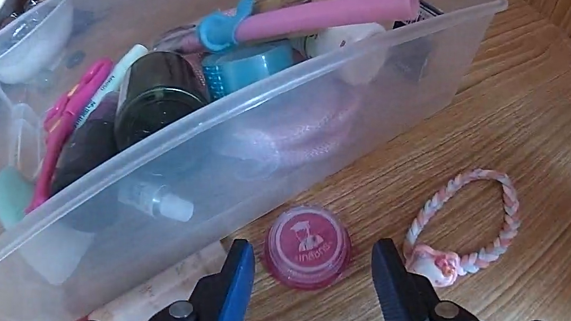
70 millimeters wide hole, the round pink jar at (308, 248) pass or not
yes
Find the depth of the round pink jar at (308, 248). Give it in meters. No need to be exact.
0.12 meters
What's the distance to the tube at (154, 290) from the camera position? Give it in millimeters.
109 millimeters
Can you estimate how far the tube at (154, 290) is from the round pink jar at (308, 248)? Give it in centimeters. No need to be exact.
6 centimeters
